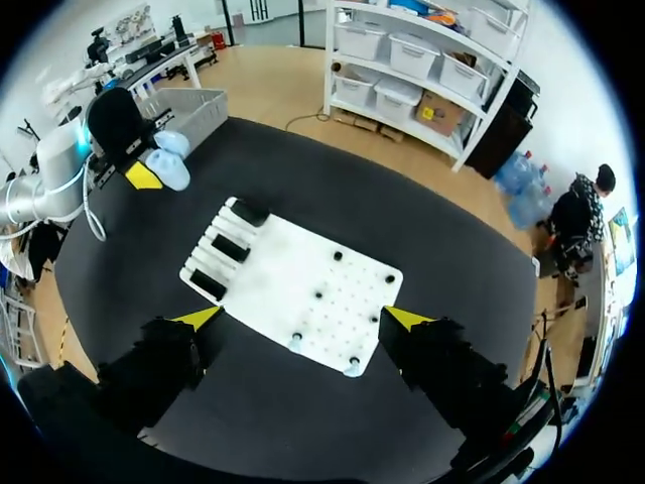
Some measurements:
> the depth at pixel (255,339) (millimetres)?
About 254 millimetres.
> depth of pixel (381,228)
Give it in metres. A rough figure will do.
About 0.32 metres.
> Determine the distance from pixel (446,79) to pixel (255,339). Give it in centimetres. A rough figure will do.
About 153 centimetres.
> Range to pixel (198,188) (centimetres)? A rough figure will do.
About 35 centimetres.
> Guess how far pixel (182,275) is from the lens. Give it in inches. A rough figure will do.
About 11 inches.
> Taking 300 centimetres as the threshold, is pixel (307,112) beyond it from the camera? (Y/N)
N.
